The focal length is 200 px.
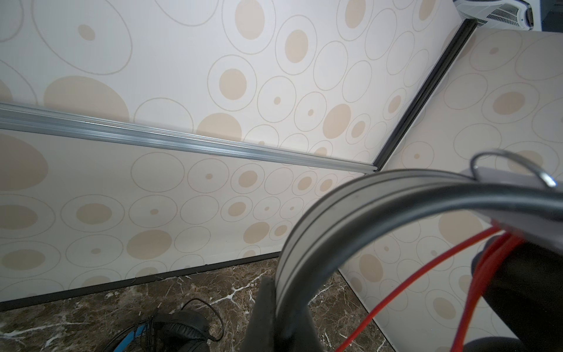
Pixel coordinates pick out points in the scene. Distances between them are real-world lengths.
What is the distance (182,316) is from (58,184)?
0.353 metres

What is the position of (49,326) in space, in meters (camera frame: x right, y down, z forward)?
(-0.488, 0.298, 0.417)

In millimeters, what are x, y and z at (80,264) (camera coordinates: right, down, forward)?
(-482, 199, 476)

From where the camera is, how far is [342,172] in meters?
0.766

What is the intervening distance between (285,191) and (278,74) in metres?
0.353

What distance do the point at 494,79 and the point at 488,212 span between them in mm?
804

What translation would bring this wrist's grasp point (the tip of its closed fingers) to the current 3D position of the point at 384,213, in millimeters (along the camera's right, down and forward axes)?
(31, -41, -38)

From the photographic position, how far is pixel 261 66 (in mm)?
417

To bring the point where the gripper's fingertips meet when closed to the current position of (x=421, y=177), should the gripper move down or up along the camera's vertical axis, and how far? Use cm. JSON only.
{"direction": "up", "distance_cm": 5.0}

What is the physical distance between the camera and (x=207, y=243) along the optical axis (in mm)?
647

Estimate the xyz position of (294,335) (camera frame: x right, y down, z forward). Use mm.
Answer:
(5, 48, 63)

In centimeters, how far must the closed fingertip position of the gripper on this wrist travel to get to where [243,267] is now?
67.6

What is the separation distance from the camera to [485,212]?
0.065m

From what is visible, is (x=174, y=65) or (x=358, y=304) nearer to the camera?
(x=174, y=65)

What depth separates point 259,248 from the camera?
2.596 feet

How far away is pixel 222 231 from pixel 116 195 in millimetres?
306

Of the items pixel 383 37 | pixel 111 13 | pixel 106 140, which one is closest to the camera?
pixel 111 13

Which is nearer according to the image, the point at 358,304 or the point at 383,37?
the point at 383,37

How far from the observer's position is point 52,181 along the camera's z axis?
1.196 feet

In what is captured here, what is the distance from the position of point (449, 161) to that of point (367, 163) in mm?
254

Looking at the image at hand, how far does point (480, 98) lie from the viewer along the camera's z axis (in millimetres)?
595

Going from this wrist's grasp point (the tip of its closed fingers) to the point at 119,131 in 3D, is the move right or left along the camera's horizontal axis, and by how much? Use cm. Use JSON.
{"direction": "left", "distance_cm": 27.9}

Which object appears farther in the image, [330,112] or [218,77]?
[330,112]

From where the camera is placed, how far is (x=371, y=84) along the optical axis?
58.7cm

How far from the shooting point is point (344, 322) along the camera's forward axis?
0.686 meters

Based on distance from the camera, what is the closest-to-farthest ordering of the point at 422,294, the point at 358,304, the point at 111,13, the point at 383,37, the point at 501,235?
1. the point at 501,235
2. the point at 111,13
3. the point at 383,37
4. the point at 422,294
5. the point at 358,304

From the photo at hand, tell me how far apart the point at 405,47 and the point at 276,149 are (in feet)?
1.520
